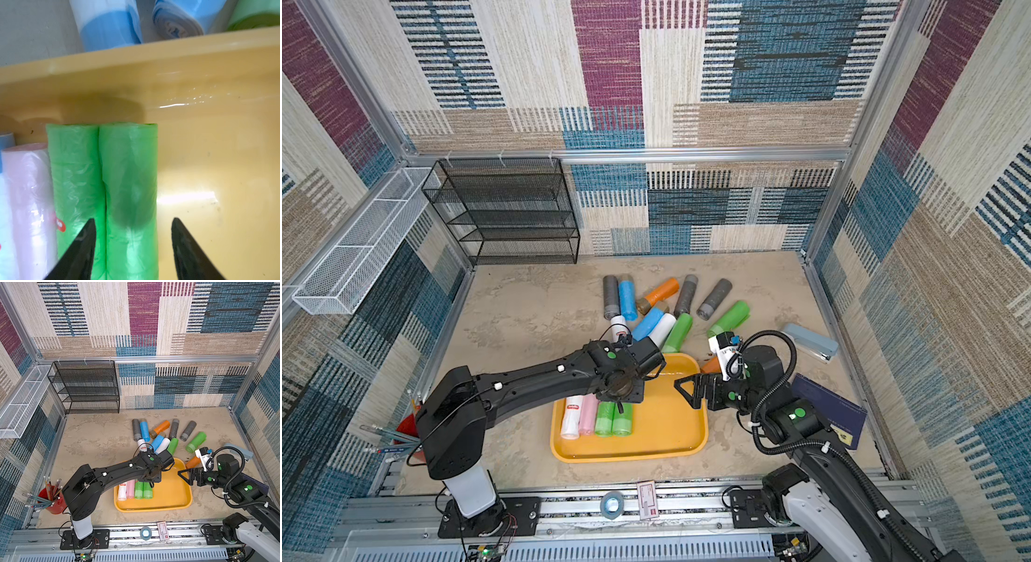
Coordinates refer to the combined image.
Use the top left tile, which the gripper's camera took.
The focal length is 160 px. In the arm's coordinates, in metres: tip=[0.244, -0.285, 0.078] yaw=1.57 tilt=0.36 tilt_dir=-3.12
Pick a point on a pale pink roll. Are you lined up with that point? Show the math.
Pale pink roll: pixel (27, 194)
Where the gripper would land: (134, 218)
Offset right in the image ~ -0.083 m
Offset up in the image ~ 0.006 m
Image right, in the arm's axes = (cos(yaw), sin(yaw)) = (cos(1.57), sin(1.57)) = (0.001, 1.000)
Image up, in the arm's axes = (-sin(yaw), cos(yaw)) = (-1.000, 0.001)
Move = offset right * image right + offset up * image up = -0.083 * (0.001, 1.000) + 0.006 * (-1.000, 0.001) = (-0.006, -0.083) m
New position = tip + move = (0.244, -0.285) + (-0.006, -0.083) = (0.238, -0.368) m
Length of the move = sqrt((-0.006)**2 + (-0.083)**2) = 0.083 m
Lined up (within 0.02 m)? 0.083 >= 0.02, so no
